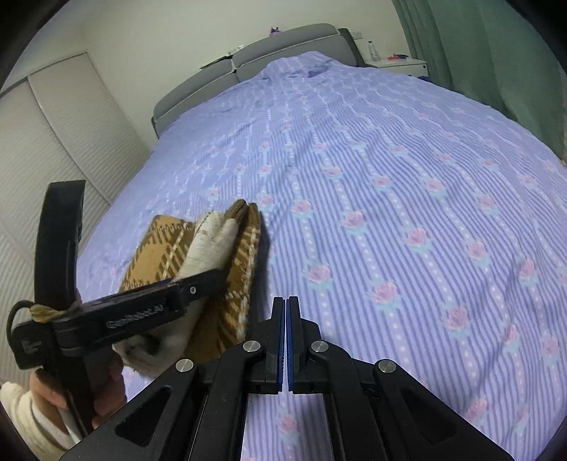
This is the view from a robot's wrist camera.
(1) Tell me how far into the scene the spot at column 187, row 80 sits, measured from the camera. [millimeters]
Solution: About 1339 mm.
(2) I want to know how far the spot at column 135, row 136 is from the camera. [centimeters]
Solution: 178 cm, roughly.
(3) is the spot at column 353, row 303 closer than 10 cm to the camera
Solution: nope
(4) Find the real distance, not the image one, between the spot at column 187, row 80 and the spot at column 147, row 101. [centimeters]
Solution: It's about 61 cm.
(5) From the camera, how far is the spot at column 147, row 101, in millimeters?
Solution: The spot at column 147, row 101 sits about 1542 mm away.
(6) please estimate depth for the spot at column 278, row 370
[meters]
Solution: The spot at column 278, row 370 sits about 0.07 m away.
